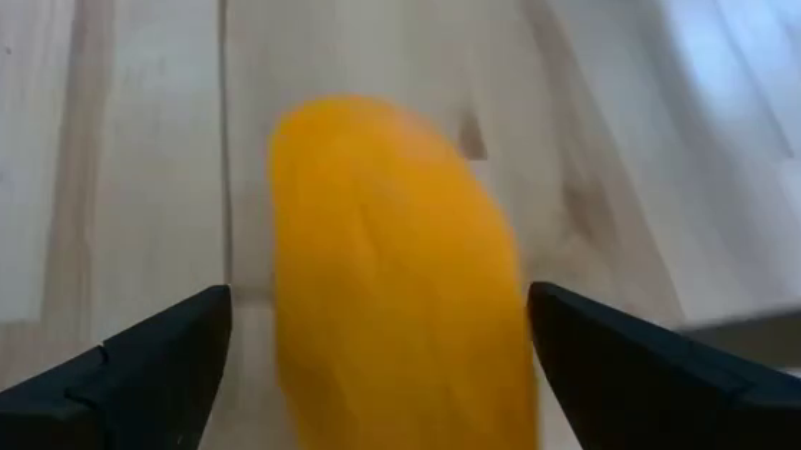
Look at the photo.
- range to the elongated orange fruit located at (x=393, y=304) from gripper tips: 2 cm
